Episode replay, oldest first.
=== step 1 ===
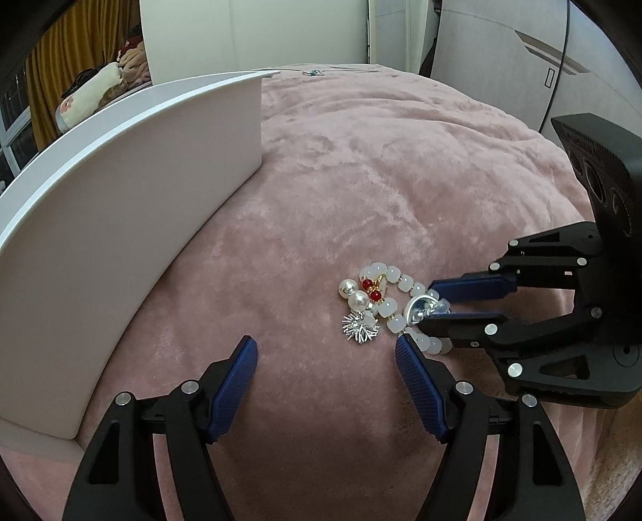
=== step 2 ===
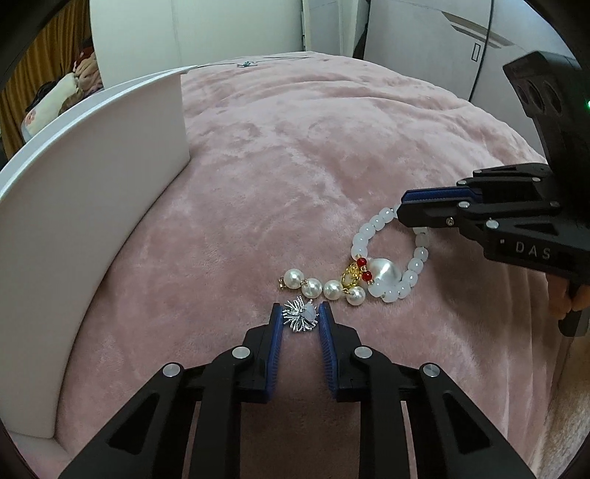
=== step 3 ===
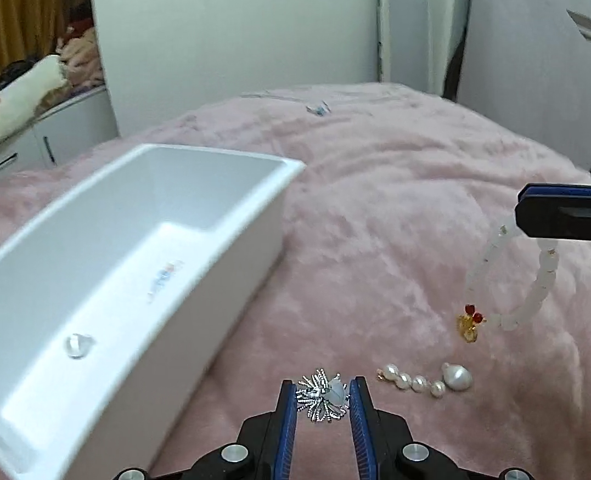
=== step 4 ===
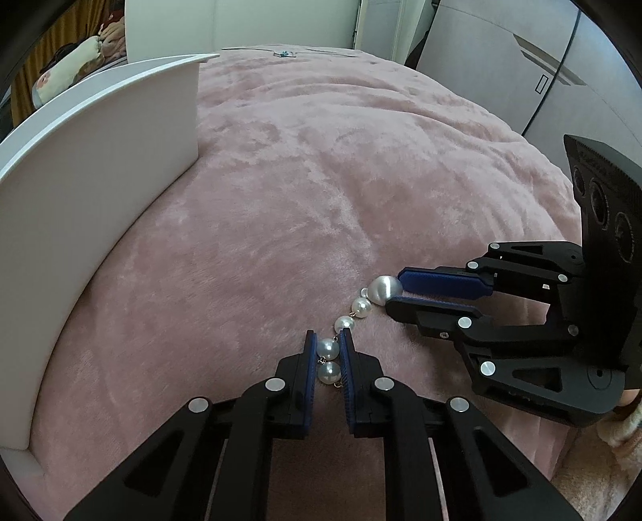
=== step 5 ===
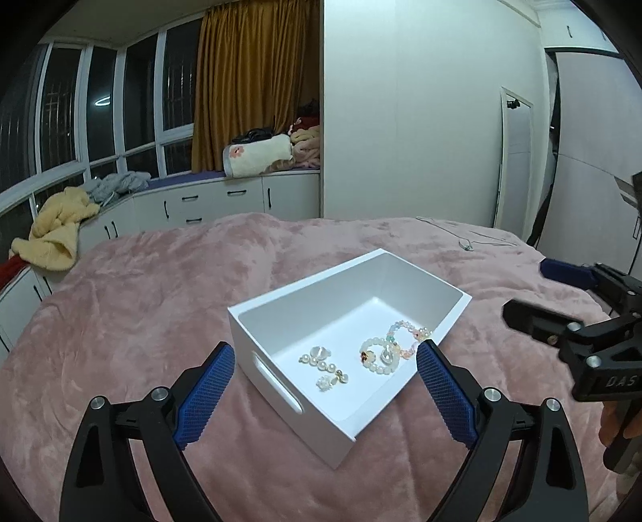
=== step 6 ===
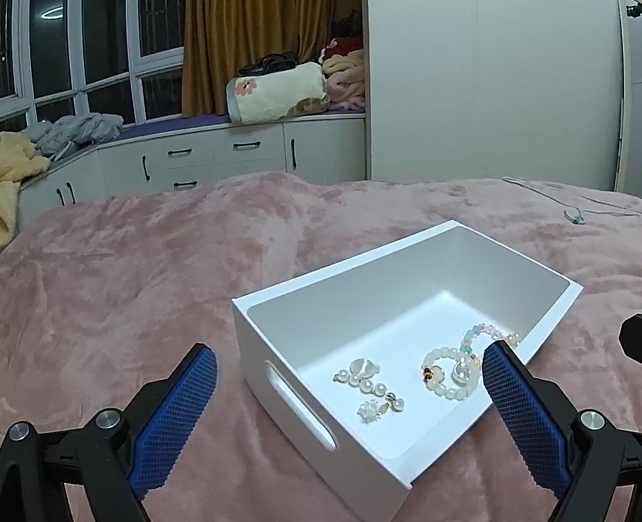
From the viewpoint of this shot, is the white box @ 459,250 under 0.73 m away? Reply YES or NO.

YES.

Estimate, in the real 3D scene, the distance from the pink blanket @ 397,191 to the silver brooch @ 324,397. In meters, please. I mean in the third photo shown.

0.348

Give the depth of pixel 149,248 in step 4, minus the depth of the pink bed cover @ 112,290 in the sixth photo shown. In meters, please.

-0.359

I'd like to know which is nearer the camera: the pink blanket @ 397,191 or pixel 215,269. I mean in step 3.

pixel 215,269

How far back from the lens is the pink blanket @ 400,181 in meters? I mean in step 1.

0.202

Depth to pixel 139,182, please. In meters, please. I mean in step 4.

0.120

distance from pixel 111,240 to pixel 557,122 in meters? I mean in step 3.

1.781

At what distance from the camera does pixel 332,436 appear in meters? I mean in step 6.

0.194

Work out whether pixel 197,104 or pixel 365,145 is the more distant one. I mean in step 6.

pixel 197,104

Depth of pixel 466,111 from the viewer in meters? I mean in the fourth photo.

0.324

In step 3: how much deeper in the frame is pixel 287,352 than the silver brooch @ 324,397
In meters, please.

0.133

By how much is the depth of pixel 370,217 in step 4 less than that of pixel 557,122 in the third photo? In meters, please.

1.028

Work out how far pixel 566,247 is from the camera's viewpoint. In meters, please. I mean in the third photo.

0.321

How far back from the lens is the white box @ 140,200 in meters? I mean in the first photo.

0.096

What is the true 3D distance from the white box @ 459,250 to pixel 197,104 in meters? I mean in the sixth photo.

2.048

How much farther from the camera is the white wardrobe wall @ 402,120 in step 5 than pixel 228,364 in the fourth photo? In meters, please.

0.963

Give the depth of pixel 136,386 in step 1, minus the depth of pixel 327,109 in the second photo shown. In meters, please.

-0.152

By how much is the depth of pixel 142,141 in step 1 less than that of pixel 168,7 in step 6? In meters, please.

1.645

